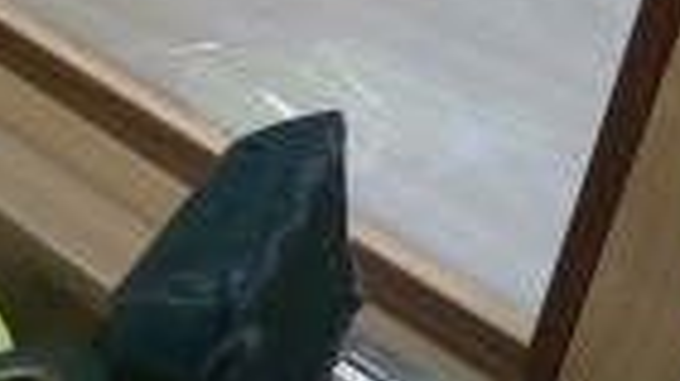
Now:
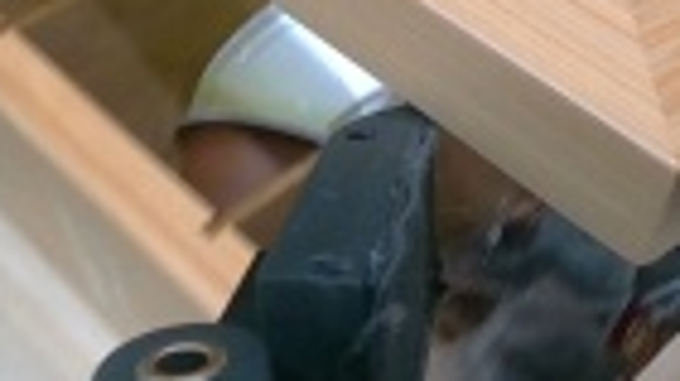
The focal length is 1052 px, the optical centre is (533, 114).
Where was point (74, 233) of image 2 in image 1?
out of view
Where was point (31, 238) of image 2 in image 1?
out of view
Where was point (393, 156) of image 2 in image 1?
on the gripper
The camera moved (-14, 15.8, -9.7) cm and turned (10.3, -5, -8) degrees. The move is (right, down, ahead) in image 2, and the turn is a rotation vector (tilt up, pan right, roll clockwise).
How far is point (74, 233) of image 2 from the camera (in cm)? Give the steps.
Same point in image 1: out of view, so can't triangulate
Depth ≈ 20.9 cm
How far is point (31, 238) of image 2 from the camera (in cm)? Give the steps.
Same point in image 1: out of view, so can't triangulate
Depth ≈ 25.2 cm
